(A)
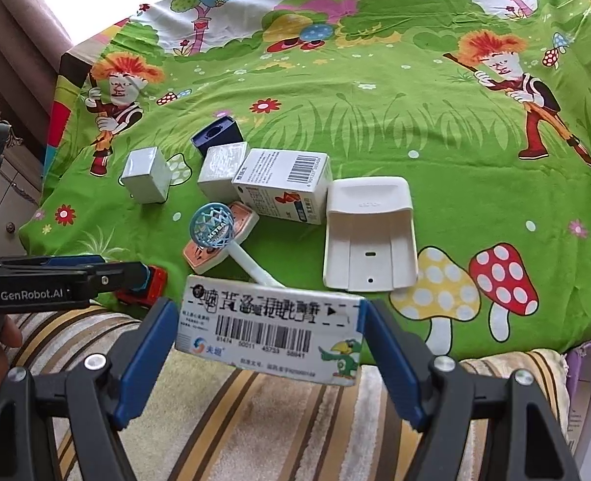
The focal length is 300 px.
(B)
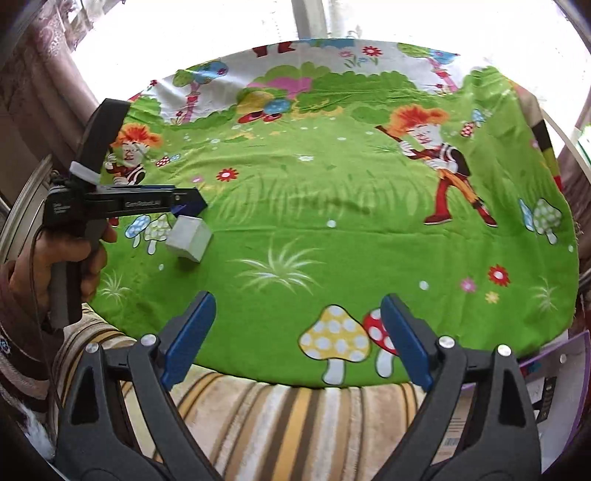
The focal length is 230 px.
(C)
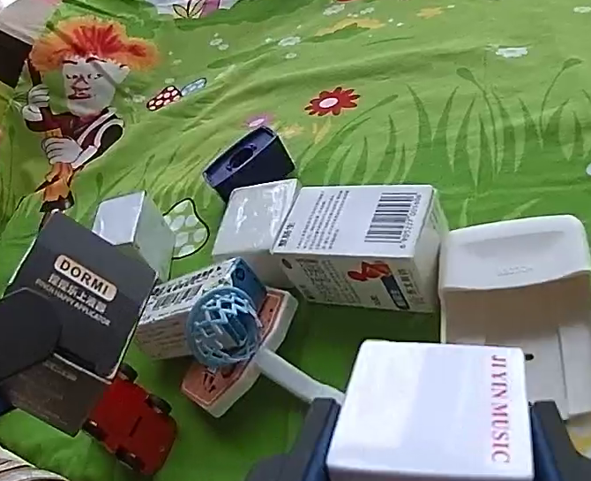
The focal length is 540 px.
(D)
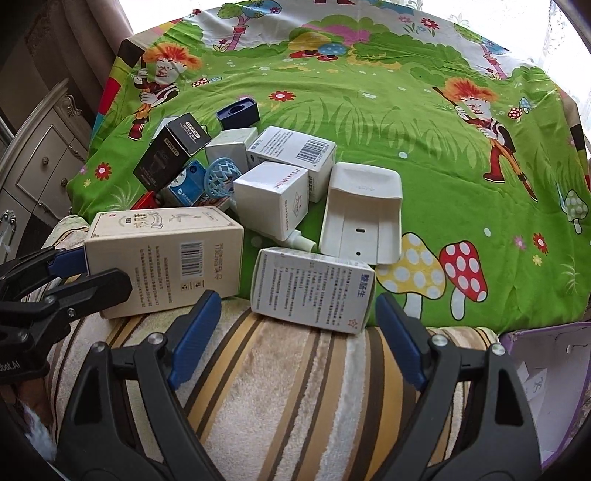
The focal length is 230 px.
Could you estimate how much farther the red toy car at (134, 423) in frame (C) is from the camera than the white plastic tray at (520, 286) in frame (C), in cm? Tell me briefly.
Estimated 4.3 cm.
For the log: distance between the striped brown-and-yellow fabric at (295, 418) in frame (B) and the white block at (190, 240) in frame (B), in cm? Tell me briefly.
20.7 cm
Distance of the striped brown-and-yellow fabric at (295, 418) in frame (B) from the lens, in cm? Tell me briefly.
Approximately 12.1 cm.
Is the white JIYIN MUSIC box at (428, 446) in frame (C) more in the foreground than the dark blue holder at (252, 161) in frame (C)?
Yes
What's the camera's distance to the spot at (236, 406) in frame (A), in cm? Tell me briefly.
Close to 12.4 cm.
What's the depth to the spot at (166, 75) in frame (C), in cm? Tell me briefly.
Somewhere near 51.0 cm.
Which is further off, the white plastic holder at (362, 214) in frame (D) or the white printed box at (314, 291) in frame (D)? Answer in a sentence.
The white plastic holder is the more distant one.
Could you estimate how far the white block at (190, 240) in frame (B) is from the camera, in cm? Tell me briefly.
23.7 cm.
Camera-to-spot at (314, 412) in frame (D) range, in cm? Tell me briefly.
About 7.6 cm.
